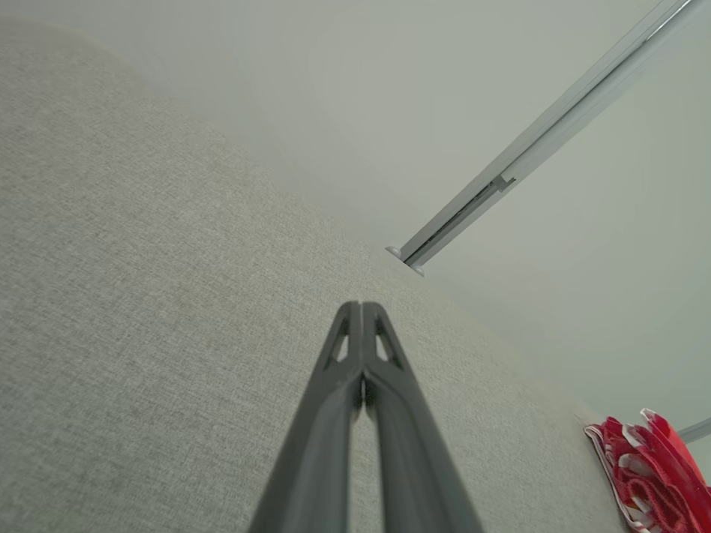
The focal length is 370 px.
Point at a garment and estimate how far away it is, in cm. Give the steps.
Position in the image: (663, 483)
Opposite edges: (617, 501), (697, 466)
Size in the image = sqrt((697 - 617)**2 + (501 - 466)**2) = 87 px
Physical size ~ 9.1 cm
Depth = focal length * physical size / size in the image = 370 * 9.1 / 87 = 38.7 cm
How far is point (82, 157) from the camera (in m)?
0.227
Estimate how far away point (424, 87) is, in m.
0.624
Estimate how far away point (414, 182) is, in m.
0.724
